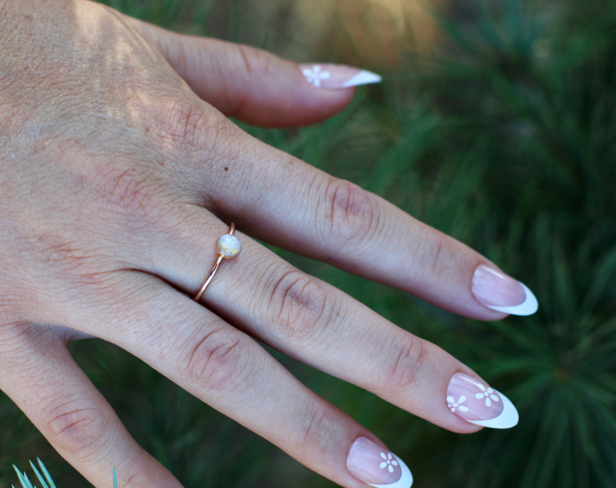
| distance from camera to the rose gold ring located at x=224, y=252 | 15 centimeters |
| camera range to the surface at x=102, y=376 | 19 centimeters |
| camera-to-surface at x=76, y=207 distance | 15 centimeters |
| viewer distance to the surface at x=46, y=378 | 15 centimeters |
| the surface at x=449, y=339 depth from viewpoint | 20 centimeters |
